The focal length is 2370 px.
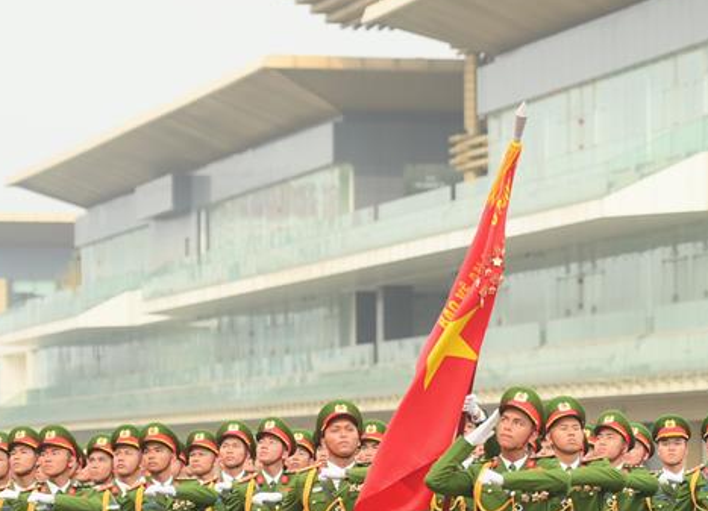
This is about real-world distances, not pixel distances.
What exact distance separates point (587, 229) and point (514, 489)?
47.0m

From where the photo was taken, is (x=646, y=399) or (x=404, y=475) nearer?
(x=404, y=475)

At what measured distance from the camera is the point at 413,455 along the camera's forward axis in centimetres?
1288

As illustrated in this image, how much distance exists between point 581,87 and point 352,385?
464 inches

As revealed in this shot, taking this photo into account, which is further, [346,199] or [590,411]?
[346,199]

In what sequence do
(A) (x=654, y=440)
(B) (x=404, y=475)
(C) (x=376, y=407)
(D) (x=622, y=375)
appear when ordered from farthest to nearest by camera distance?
(C) (x=376, y=407) → (D) (x=622, y=375) → (A) (x=654, y=440) → (B) (x=404, y=475)

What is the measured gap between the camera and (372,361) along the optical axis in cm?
6765

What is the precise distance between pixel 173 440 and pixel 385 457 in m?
2.09

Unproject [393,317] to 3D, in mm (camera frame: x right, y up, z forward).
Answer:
(1222, -1927, 73619)

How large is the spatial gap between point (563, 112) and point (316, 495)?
168ft

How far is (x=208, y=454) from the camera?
49.1ft

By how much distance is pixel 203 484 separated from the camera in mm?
14374

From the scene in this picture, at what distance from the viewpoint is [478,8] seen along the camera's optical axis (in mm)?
63643

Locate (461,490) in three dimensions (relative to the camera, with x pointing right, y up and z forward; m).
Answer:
(0.53, -1.16, 11.69)

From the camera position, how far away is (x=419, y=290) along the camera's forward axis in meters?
73.5

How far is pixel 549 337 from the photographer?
59.0 meters

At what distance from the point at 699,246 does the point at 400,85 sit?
19840 mm

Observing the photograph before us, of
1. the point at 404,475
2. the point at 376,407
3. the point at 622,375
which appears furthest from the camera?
the point at 376,407

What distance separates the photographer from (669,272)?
191 ft

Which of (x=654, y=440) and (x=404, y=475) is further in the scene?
(x=654, y=440)

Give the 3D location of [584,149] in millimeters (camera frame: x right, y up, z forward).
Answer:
(6008, 2769, 61869)

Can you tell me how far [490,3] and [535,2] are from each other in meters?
1.71

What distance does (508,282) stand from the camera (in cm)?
6729
